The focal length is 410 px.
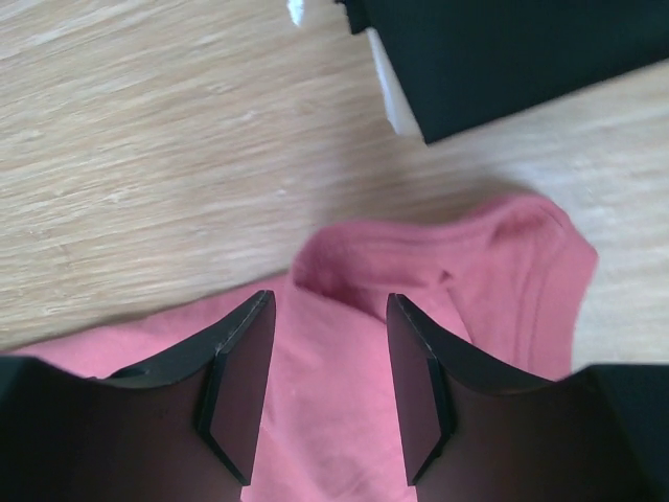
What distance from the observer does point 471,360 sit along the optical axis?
0.278 feet

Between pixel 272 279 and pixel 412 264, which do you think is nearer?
pixel 412 264

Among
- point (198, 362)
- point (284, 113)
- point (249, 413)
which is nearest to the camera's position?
point (198, 362)

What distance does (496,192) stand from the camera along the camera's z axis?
19.4cm

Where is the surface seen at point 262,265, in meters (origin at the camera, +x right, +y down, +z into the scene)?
(-0.041, 0.008, 0.230)

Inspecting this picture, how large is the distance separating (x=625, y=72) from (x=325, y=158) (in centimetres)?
12.5

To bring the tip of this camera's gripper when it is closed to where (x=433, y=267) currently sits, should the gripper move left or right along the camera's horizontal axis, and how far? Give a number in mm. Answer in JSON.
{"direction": "right", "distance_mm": 50}

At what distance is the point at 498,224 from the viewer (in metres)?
0.189

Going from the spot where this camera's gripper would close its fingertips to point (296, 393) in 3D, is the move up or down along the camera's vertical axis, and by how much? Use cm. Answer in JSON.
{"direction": "down", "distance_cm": 6.3}

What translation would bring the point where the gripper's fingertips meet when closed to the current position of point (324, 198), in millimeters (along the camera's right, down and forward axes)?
(-3, -45, 62)

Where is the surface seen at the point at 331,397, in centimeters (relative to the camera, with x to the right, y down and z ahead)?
(-0.2, 8.3, 23.1)

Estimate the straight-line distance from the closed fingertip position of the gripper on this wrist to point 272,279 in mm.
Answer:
87

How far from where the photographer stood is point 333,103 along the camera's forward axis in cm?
19.7

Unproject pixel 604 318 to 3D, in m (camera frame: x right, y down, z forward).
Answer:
(0.133, 0.034, 0.201)

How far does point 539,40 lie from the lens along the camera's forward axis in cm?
14.1

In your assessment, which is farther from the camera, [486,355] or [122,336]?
[122,336]

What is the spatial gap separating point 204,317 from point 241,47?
15.0 cm

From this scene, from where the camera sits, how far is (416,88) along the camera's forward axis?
16.0cm

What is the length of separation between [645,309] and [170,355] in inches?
8.43

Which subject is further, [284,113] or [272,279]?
[272,279]

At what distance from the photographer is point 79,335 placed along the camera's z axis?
26.7 cm

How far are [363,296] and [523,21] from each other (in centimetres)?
13.5

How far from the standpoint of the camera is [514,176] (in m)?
0.190

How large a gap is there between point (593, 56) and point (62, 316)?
32.2cm

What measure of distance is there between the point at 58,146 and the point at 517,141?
0.249 metres

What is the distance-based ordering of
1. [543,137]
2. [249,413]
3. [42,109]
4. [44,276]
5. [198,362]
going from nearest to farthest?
[198,362], [249,413], [543,137], [42,109], [44,276]

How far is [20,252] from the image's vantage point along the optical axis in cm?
26.3
